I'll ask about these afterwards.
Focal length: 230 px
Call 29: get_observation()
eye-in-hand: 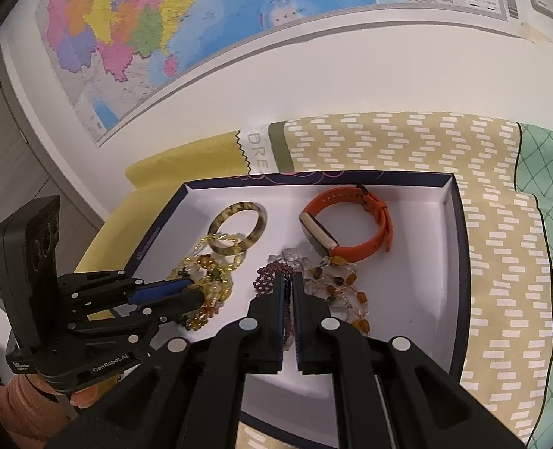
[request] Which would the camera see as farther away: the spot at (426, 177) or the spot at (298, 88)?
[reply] the spot at (298, 88)
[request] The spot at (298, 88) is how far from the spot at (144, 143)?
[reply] 37.5 cm
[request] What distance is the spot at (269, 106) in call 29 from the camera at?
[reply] 25.6 cm
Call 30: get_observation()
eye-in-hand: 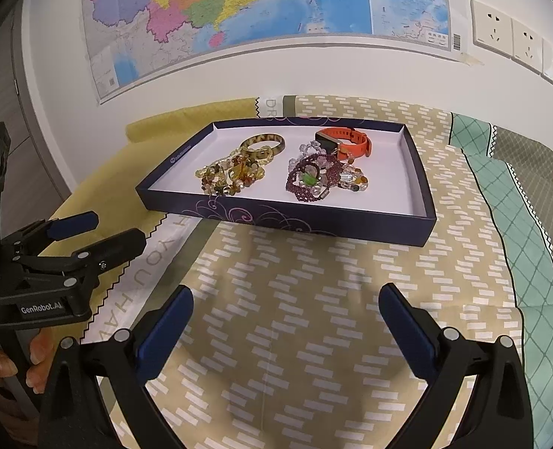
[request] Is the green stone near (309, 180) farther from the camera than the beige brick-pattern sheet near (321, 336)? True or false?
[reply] true
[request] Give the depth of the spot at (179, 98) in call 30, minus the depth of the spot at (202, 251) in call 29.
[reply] 21.3 cm
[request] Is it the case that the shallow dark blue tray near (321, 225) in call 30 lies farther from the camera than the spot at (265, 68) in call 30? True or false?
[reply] false
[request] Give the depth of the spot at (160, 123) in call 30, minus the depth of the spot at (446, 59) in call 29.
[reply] 33.9 cm
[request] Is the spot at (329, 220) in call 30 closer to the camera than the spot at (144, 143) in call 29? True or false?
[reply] true
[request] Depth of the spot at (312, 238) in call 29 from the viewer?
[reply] 16.2 cm
